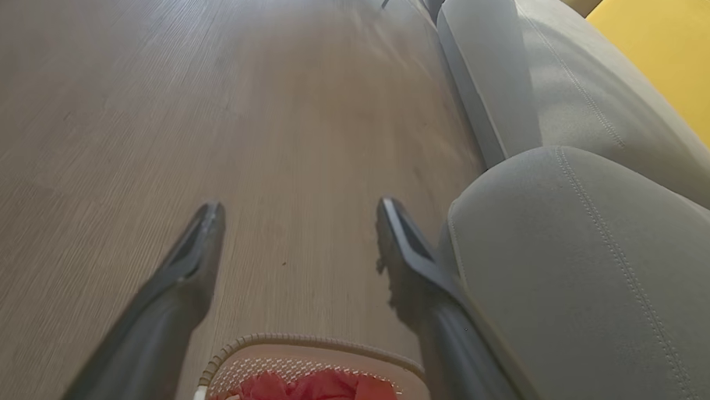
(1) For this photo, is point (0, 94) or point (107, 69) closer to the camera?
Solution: Point (0, 94).
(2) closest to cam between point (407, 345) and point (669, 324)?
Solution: Point (669, 324).
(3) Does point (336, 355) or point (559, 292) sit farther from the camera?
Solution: Point (559, 292).
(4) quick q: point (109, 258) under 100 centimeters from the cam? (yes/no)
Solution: Yes.
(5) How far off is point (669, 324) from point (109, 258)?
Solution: 69.0 centimeters.
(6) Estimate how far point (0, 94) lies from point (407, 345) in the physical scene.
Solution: 81.4 centimeters.
